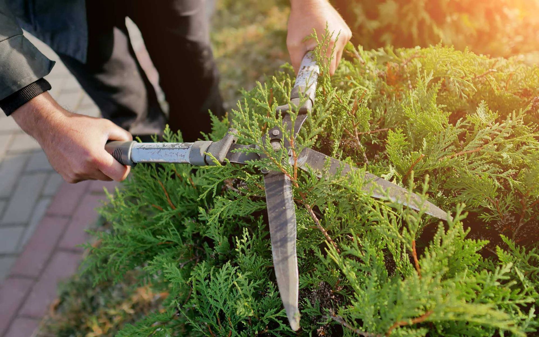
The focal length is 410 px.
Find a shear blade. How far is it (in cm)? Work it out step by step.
Position in the image: (283, 241)
Edge pixels: (276, 172), (294, 330)
Span in the image = sqrt((294 - 276)^2 + (330 - 172)^2) = 159 px
True span: about 21.7 cm
Distance from the camera = focal length * true span / span in the image = 410 * 21.7 / 159 = 56.0 cm
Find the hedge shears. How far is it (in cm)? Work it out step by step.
Position in the image: (273, 178)
Edge pixels: (108, 143), (445, 219)
Span in the image = sqrt((445 - 108)^2 + (219 - 143)^2) = 345 px
True span: about 50.7 cm
Distance from the camera = focal length * true span / span in the image = 410 * 50.7 / 345 = 60.3 cm
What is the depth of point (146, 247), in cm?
78.0
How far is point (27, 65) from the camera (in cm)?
75.0
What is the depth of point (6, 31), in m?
0.742
